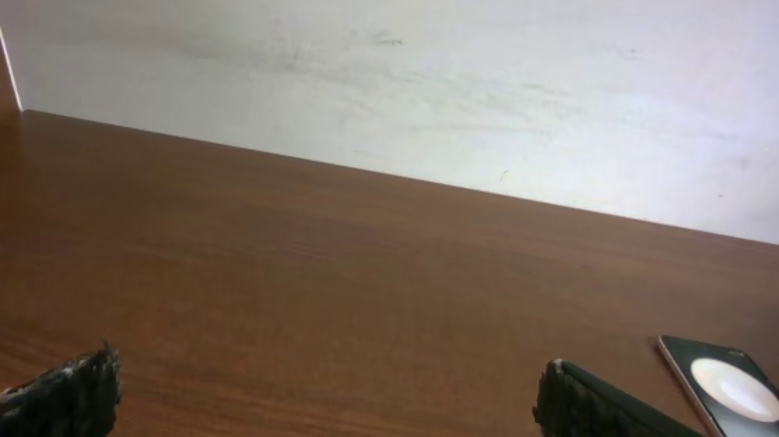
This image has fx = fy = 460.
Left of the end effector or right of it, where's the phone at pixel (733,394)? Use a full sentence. Relative to the end effector, the phone at pixel (733,394) falls on the right.
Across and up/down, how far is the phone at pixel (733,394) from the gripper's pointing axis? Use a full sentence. The alignment correction needed for the phone at pixel (733,394) in gripper coordinates is 299mm right and 192mm down.
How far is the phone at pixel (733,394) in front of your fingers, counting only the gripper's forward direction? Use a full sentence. The forward offset of the phone at pixel (733,394) from the gripper's fingertips along the gripper's pointing direction is 176mm.
